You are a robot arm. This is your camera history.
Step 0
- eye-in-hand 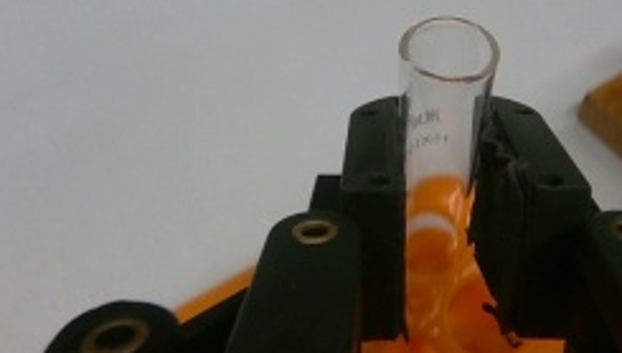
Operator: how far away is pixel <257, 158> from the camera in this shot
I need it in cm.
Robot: The z-distance from the camera to pixel <257, 158> is 21.1 cm.
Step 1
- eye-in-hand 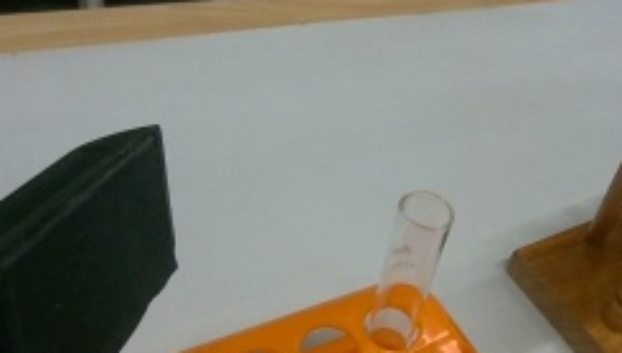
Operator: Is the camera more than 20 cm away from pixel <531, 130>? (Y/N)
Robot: Y.
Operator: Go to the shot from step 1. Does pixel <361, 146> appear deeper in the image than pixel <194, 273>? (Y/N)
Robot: Y.
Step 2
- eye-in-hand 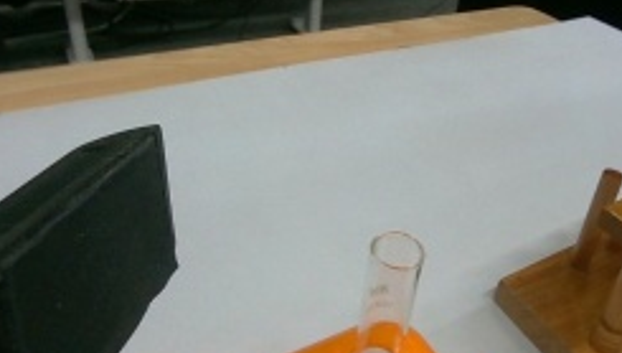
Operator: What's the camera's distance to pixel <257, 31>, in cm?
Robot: Measured from the camera, pixel <257, 31> is 201.7 cm away.
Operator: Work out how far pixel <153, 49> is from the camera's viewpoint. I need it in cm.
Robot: Pixel <153, 49> lies at roughly 184.2 cm from the camera.
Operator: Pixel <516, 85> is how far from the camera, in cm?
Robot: The z-distance from the camera to pixel <516, 85> is 46.0 cm.
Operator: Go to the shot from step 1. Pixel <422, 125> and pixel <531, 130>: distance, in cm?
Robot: The segment joining pixel <422, 125> and pixel <531, 130> has a length of 7.8 cm.
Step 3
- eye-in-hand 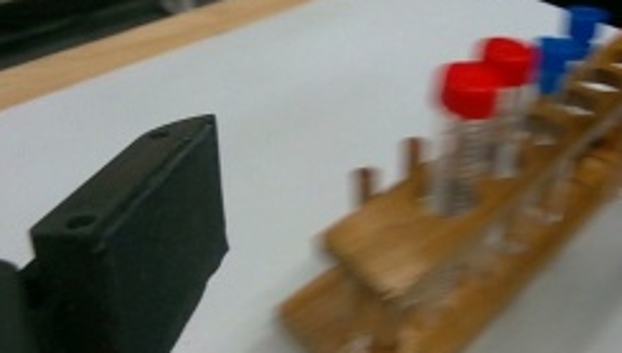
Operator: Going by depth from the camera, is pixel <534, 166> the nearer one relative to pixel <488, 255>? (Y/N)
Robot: Y.
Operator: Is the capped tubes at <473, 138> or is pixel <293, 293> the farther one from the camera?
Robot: Comparing how far the capped tubes at <473, 138> and pixel <293, 293> are from the camera, the farther is pixel <293, 293>.
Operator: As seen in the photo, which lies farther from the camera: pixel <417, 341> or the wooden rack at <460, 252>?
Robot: For pixel <417, 341> versus the wooden rack at <460, 252>, the deeper object is pixel <417, 341>.
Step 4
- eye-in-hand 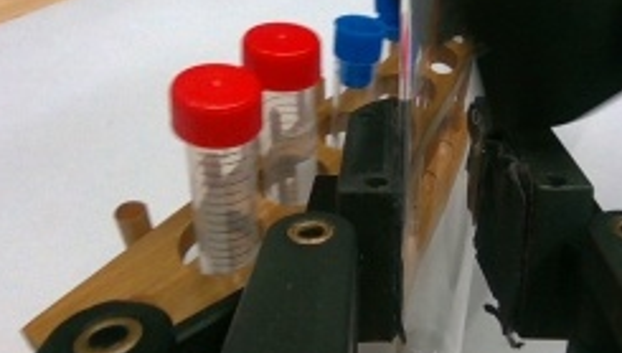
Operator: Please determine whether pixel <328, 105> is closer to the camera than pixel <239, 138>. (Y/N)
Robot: N.
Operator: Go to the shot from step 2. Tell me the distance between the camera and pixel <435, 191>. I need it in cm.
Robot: The image puts pixel <435, 191> at a depth of 33.7 cm.
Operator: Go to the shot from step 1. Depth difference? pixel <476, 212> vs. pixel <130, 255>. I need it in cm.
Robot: The extra depth of pixel <476, 212> over pixel <130, 255> is 21.4 cm.
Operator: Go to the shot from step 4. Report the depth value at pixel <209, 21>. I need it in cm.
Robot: Looking through the camera, pixel <209, 21> is about 41.3 cm away.
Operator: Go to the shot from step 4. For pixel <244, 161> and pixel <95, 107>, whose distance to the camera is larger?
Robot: From the camera's viewpoint, the farther of pixel <244, 161> and pixel <95, 107> is pixel <95, 107>.
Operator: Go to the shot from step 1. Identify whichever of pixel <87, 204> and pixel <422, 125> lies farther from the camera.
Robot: Of pixel <87, 204> and pixel <422, 125>, the more remote from the camera is pixel <422, 125>.
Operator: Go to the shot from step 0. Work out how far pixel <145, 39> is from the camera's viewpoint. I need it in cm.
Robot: Pixel <145, 39> lies at roughly 25.8 cm from the camera.
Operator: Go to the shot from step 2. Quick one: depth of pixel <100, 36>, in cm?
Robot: The estimated depth of pixel <100, 36> from the camera is 189.1 cm.
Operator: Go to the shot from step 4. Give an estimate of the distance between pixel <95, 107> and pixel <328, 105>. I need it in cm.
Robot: The Euclidean distance from pixel <95, 107> to pixel <328, 105> measures 19.4 cm.
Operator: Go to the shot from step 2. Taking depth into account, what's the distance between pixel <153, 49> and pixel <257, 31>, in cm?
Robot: Going straight from pixel <153, 49> to pixel <257, 31> covers 37.7 cm.
